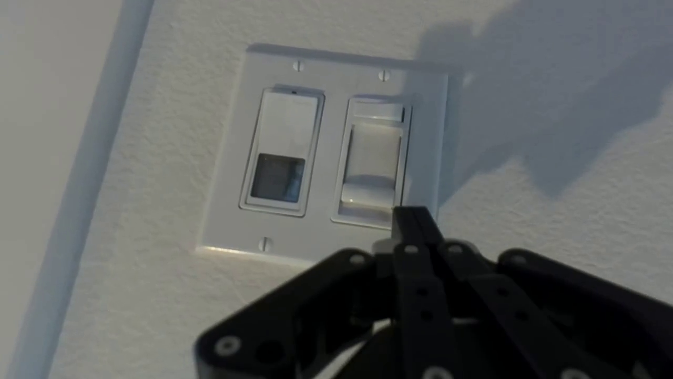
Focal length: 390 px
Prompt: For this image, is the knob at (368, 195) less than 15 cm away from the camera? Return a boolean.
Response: False

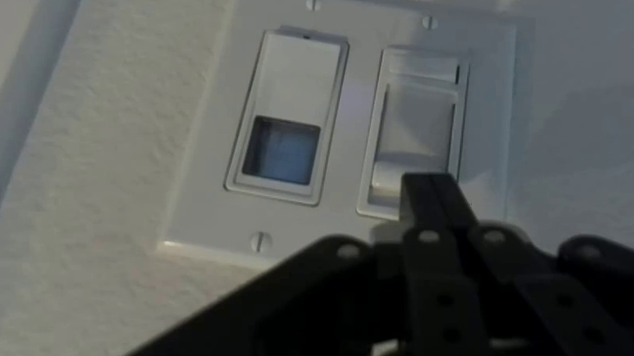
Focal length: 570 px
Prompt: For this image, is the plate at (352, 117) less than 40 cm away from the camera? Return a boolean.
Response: True

